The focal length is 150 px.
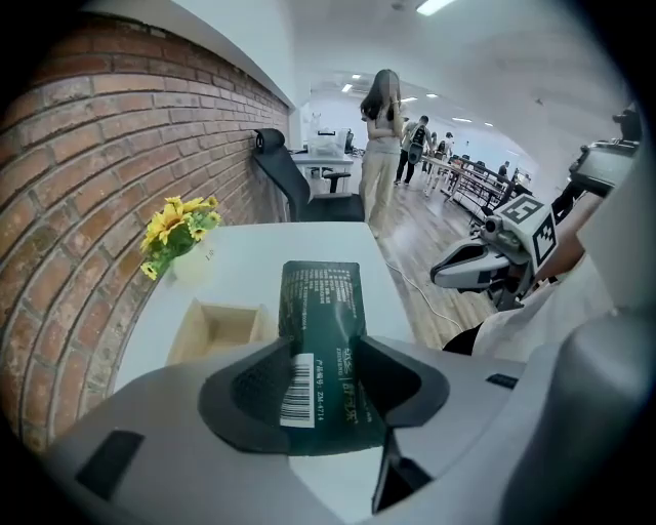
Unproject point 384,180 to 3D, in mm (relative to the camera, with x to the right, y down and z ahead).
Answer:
(602, -855, 1418)

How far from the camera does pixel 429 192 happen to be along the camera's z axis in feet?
9.76

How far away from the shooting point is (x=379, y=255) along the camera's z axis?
38.2 centimetres

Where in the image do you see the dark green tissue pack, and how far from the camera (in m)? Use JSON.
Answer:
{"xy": [322, 308], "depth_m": 0.104}

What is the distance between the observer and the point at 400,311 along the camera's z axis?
0.27 meters

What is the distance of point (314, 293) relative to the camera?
0.11 metres

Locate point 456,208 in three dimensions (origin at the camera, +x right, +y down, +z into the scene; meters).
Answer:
(2.732, -1.168, 2.576)

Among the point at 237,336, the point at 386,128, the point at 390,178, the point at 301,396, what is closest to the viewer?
the point at 301,396

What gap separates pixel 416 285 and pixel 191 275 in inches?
58.27

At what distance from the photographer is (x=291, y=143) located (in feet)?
7.17

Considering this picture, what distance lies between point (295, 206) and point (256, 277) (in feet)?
2.76

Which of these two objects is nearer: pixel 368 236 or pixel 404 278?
pixel 368 236

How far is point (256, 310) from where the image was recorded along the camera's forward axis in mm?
188

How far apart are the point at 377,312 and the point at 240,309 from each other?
0.753 feet

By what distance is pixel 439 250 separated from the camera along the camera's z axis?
1599 millimetres

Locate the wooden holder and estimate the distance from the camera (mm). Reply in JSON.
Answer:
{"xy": [216, 326], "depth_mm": 221}

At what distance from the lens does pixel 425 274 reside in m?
1.35

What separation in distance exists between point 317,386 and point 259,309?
0.13 meters

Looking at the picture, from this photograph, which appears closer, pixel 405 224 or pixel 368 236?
pixel 368 236
